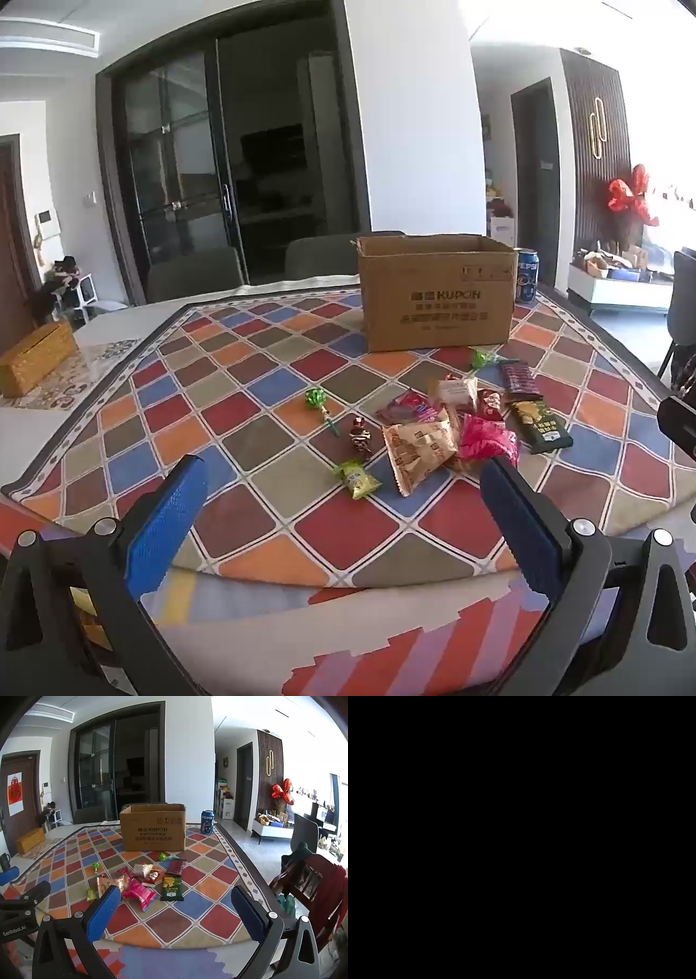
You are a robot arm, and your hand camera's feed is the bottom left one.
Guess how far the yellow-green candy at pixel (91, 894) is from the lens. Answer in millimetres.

271

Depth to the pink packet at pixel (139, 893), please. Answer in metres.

0.27

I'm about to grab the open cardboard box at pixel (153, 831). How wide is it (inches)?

9

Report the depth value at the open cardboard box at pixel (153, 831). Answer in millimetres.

455

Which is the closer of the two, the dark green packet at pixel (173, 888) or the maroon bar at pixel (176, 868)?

dark green packet

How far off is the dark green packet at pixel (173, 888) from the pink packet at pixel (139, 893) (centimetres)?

8

